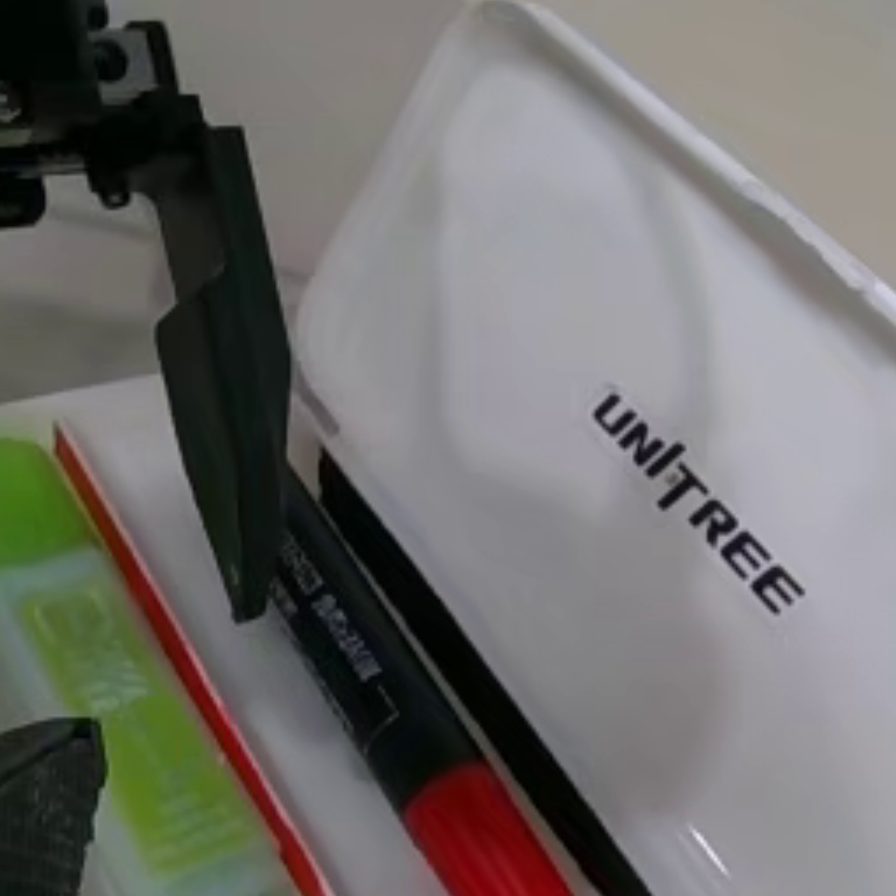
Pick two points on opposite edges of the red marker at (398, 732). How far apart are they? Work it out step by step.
Real span: about 1.9 cm
Edges: (361, 757), (449, 700)
Span in pixels = sqrt((449 - 361)^2 + (757 - 700)^2) = 105 px
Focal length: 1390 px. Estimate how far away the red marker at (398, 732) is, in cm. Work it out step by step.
Depth = focal length * real span / span in pixels = 1390 * 1.9 / 105 = 25.2 cm
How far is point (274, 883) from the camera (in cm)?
22.7
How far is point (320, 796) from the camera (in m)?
0.246
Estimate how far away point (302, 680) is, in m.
0.264
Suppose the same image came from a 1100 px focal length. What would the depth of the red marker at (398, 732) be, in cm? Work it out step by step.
Depth = focal length * real span / span in pixels = 1100 * 1.9 / 105 = 19.9 cm
